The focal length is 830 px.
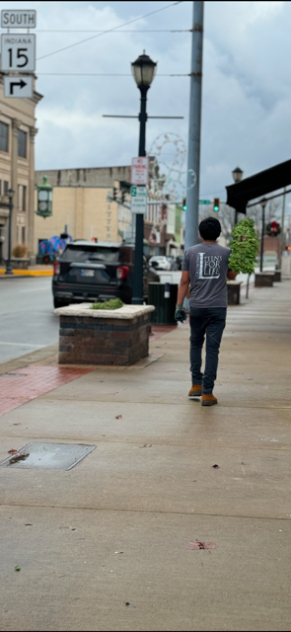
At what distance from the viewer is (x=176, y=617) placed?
3.49m

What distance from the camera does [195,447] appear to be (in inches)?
251

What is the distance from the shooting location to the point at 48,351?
1299 centimetres

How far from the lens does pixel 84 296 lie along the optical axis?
18.9m

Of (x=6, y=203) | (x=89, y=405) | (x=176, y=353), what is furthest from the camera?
(x=6, y=203)

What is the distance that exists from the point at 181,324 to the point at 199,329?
10.3m

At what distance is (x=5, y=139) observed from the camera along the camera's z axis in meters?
64.0

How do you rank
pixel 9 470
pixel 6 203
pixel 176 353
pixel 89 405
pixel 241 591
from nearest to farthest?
pixel 241 591
pixel 9 470
pixel 89 405
pixel 176 353
pixel 6 203

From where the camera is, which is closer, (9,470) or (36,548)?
(36,548)

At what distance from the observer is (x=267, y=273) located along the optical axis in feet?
146

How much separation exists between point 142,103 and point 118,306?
5216 mm

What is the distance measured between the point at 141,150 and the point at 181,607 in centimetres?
1225

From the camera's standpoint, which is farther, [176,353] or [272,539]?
[176,353]

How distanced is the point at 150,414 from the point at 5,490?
2.60 metres

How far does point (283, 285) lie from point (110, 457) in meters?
40.1

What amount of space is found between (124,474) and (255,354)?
7232 mm

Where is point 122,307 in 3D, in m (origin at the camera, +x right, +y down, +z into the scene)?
(-0.31, -0.11, 11.38)

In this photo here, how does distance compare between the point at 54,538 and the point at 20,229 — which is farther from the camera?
the point at 20,229

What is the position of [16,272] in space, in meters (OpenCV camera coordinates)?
(-8.49, -2.88, 54.66)

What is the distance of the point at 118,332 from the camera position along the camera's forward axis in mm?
10547

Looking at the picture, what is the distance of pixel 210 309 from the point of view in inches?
321

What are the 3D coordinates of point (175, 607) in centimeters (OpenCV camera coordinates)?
(13, 125, 357)

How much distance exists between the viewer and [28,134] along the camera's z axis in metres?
68.8
